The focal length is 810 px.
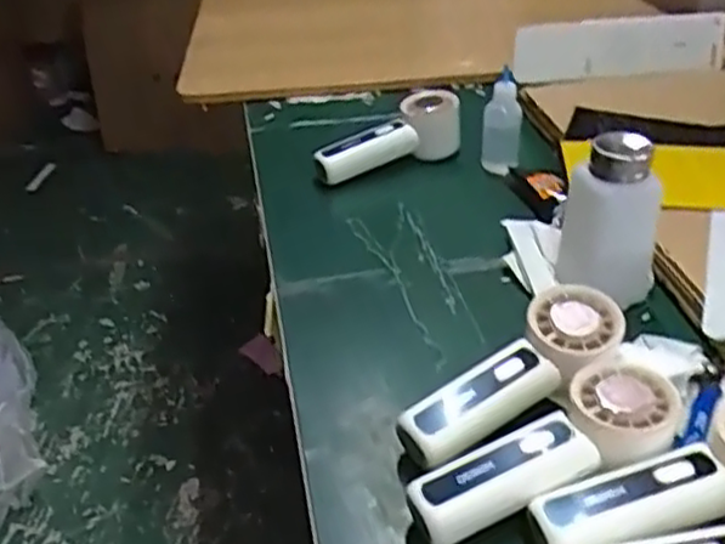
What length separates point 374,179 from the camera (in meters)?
0.821

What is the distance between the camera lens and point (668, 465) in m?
0.432

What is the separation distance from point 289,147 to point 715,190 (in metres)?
0.461

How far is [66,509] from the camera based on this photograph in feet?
4.405

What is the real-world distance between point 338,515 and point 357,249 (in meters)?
0.400

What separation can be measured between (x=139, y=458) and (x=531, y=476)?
1128 millimetres

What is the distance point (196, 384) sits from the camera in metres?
1.595

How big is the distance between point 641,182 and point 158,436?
114.0cm

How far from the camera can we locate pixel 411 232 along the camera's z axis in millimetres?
709

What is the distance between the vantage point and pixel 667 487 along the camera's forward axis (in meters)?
0.426

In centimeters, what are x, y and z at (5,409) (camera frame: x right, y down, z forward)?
(-60.1, 23.2, 133.4)

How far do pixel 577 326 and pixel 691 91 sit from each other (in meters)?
0.501

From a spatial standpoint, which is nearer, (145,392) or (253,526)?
(253,526)

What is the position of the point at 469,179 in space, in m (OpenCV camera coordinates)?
(0.110, -0.096, 0.844)

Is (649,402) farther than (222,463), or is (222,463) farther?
(222,463)

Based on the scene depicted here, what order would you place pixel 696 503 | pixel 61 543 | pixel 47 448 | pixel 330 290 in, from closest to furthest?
1. pixel 696 503
2. pixel 330 290
3. pixel 61 543
4. pixel 47 448

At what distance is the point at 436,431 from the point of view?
476 millimetres

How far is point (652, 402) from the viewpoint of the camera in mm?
455

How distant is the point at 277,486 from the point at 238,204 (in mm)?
780

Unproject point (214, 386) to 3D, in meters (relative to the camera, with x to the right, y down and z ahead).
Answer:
(-0.287, 0.223, 1.560)

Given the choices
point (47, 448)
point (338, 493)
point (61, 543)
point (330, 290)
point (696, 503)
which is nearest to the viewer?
point (696, 503)

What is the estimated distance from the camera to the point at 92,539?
1274 millimetres

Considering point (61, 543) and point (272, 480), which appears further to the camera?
point (272, 480)
